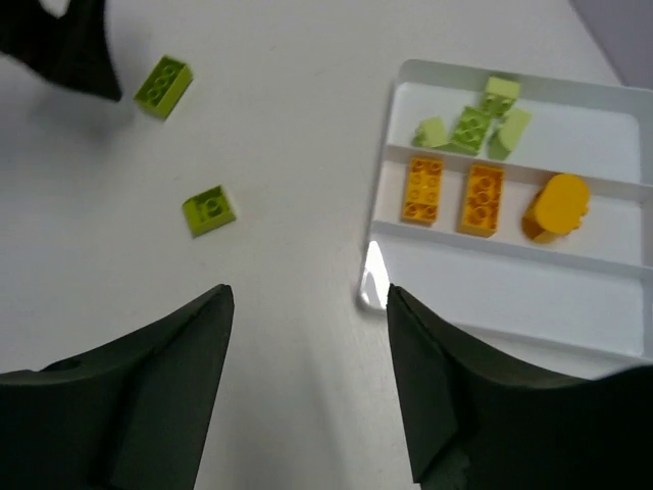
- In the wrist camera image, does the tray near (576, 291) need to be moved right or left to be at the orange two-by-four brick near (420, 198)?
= left
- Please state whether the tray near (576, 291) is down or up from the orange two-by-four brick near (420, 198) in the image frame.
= down
